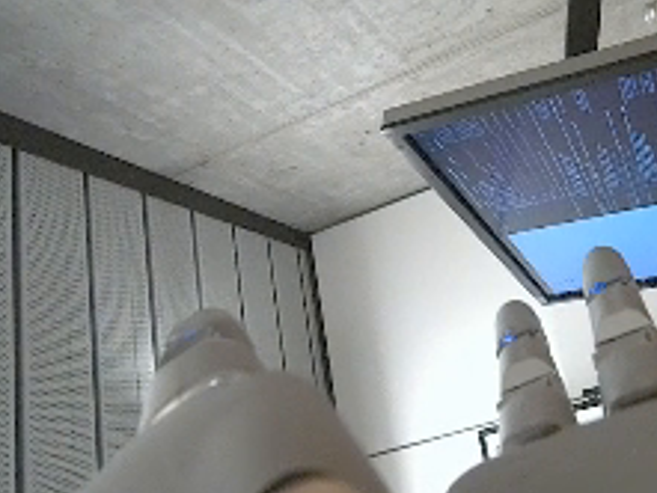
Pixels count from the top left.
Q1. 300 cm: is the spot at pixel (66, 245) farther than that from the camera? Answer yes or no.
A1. no

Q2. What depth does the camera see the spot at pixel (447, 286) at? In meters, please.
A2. Somewhere near 2.474 m.

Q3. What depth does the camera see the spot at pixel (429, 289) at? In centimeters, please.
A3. Looks like 250.4 cm.

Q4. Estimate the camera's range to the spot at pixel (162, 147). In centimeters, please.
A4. The camera is 205.8 cm from the spot at pixel (162, 147).

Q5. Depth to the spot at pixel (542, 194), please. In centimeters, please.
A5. About 77.2 cm from the camera.

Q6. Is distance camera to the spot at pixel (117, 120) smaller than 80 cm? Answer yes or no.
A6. no

